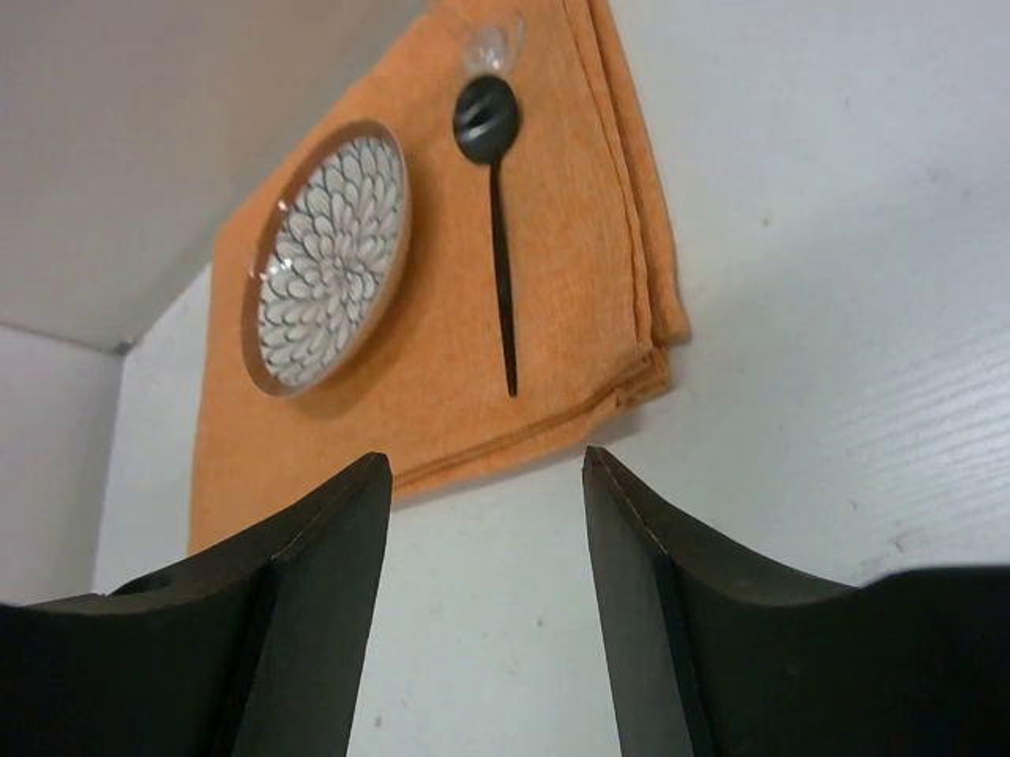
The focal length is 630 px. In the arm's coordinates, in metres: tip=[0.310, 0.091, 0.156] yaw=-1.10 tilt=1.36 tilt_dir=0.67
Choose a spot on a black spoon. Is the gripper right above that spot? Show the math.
Black spoon: pixel (485, 117)
Going straight down, the gripper lands at: (734, 533)
Gap right in the image: about -0.095 m
Gap up in the image: about 0.252 m
Image right, in the arm's axes = (cos(yaw), sin(yaw)) = (cos(-1.10), sin(-1.10)) = (0.454, -0.891)
Image up, in the arm's axes = (-sin(yaw), cos(yaw)) = (0.891, 0.454)
Move = gap right * image right + gap up * image up = -0.095 * (0.454, -0.891) + 0.252 * (0.891, 0.454) = (0.181, 0.199) m
Target = tip + move = (0.310, 0.091) + (0.181, 0.199) = (0.491, 0.290) m
Length of the move = sqrt(0.181^2 + 0.199^2) = 0.269 m
Lined up (within 0.02 m)? 0.269 >= 0.02, so no
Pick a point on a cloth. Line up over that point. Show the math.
Cloth: pixel (422, 398)
Going straight down, the gripper lands at: (734, 533)
Gap right in the image: about -0.165 m
Gap up in the image: about 0.095 m
Image right, in the arm's axes = (cos(yaw), sin(yaw)) = (cos(-1.10), sin(-1.10)) = (0.454, -0.891)
Image up, in the arm's axes = (-sin(yaw), cos(yaw)) = (0.891, 0.454)
Move = gap right * image right + gap up * image up = -0.165 * (0.454, -0.891) + 0.095 * (0.891, 0.454) = (0.010, 0.190) m
Target = tip + move = (0.310, 0.091) + (0.010, 0.190) = (0.320, 0.281) m
Length of the move = sqrt(0.010^2 + 0.190^2) = 0.190 m
Already lined up (within 0.02 m)? 0.190 >= 0.02, so no
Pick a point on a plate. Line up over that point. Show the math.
Plate: pixel (324, 276)
Going straight down, the gripper lands at: (734, 533)
Gap right in the image: about -0.277 m
Gap up in the image: about 0.225 m
Image right, in the arm's axes = (cos(yaw), sin(yaw)) = (cos(-1.10), sin(-1.10)) = (0.454, -0.891)
Image up, in the arm's axes = (-sin(yaw), cos(yaw)) = (0.891, 0.454)
Move = gap right * image right + gap up * image up = -0.277 * (0.454, -0.891) + 0.225 * (0.891, 0.454) = (0.075, 0.349) m
Target = tip + move = (0.310, 0.091) + (0.075, 0.349) = (0.385, 0.440) m
Length of the move = sqrt(0.075^2 + 0.349^2) = 0.357 m
Already lined up (within 0.02 m)? 0.357 >= 0.02, so no
